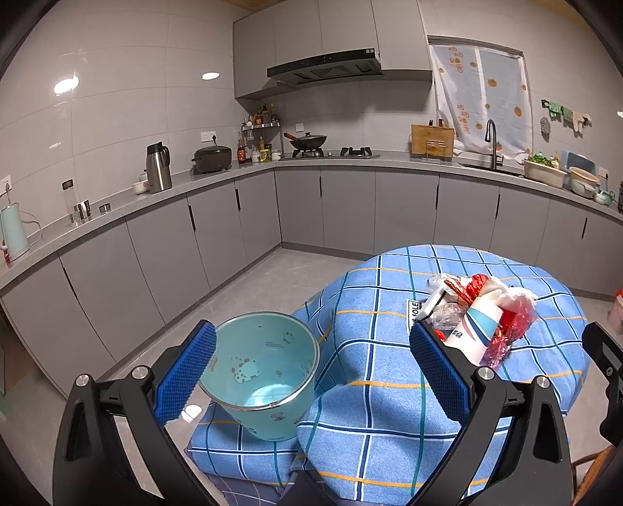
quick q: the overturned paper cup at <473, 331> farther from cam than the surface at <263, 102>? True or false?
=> False.
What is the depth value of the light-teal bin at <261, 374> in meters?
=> Roughly 0.51 m from the viewpoint.
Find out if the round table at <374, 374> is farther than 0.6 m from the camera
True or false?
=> False.
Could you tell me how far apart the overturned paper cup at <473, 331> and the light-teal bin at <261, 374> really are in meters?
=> That's roughly 0.46 m.
